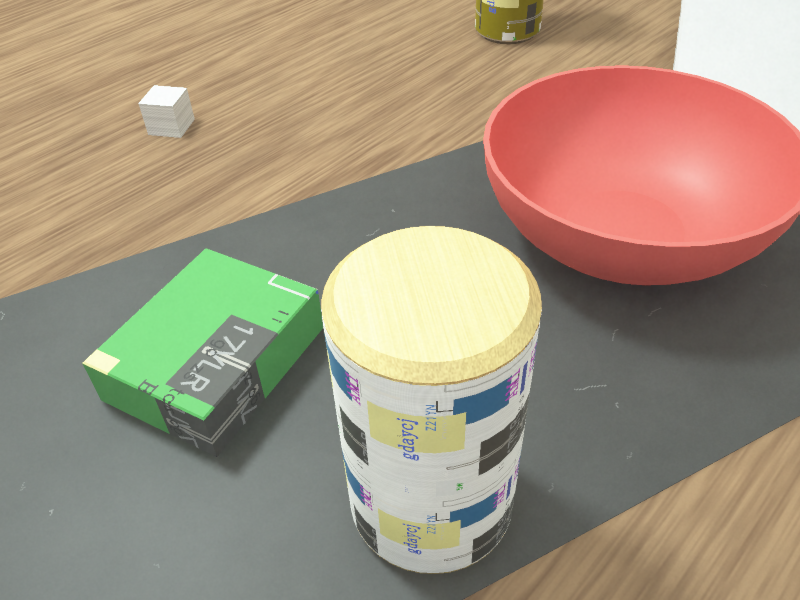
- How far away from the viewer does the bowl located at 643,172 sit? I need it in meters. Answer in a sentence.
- The camera's distance to the bowl located at 643,172 comes out to 0.452 metres.
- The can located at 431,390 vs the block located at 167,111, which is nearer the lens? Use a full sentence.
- Comparing the can located at 431,390 and the block located at 167,111, the smaller distance from the camera belongs to the can.
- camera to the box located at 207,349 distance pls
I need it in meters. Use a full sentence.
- Relative to the camera, the box located at 207,349 sits at a depth of 0.333 metres.
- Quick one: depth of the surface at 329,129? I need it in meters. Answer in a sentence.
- The camera's distance to the surface at 329,129 comes out to 0.514 metres.
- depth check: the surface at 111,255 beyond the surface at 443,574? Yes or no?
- Yes.
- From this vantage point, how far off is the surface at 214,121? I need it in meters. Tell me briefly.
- The surface at 214,121 sits 0.526 metres from the camera.
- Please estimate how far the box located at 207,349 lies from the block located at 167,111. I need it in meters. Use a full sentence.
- The distance of the box located at 207,349 from the block located at 167,111 is about 0.232 metres.
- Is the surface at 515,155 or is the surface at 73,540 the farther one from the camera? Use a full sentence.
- Between the surface at 515,155 and the surface at 73,540, the more distant from the lens is the surface at 515,155.
